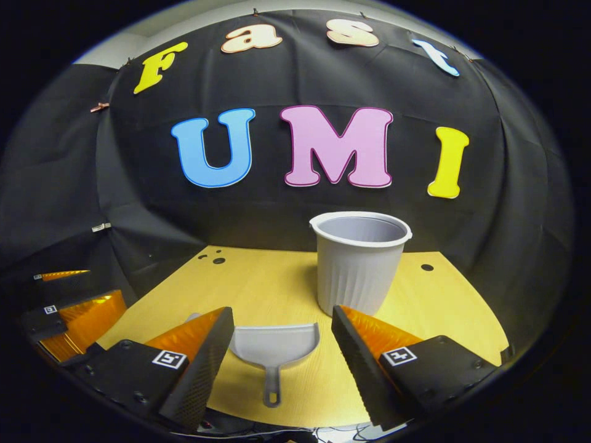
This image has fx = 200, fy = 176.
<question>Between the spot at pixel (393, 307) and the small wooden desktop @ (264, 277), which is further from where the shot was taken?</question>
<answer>The small wooden desktop @ (264, 277).</answer>
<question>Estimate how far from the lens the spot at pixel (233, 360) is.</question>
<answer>11.5 inches.</answer>
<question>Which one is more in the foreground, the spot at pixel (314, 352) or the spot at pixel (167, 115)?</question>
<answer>The spot at pixel (314, 352).</answer>
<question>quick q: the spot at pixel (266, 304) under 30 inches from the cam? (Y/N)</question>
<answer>Y.</answer>
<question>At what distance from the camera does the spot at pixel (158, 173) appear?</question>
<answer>26.7 inches.</answer>
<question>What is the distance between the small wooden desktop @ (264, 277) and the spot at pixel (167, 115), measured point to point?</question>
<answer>32.6 inches.</answer>
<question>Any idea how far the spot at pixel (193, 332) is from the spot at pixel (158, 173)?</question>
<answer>33.4 inches.</answer>
